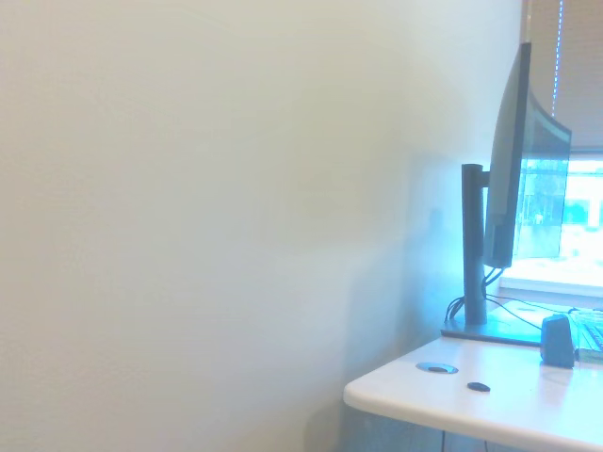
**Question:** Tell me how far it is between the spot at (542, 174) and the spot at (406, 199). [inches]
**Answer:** 16.6

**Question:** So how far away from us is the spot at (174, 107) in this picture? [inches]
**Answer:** 23.4

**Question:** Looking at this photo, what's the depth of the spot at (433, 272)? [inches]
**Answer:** 56.3

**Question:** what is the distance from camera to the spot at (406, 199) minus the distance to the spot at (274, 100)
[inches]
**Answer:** 18.4

